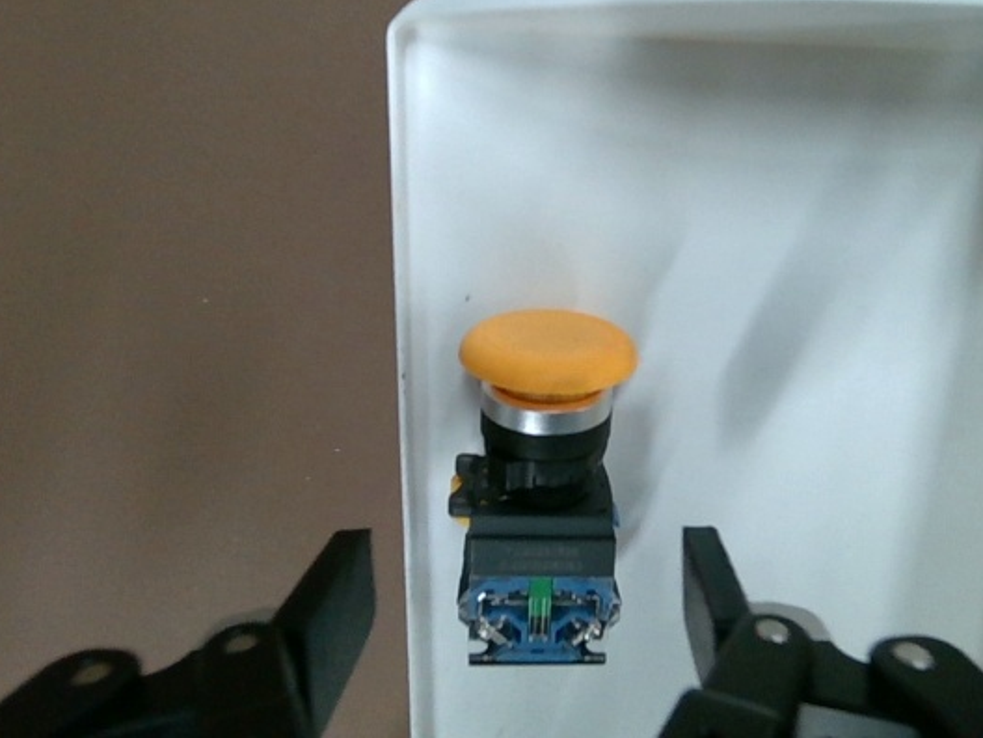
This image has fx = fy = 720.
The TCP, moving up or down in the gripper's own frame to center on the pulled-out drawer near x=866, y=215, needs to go 7.7 cm up.
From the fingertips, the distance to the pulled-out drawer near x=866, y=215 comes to 12.7 cm.
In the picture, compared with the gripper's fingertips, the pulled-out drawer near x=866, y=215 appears higher.
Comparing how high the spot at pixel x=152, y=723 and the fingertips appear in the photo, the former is lower.
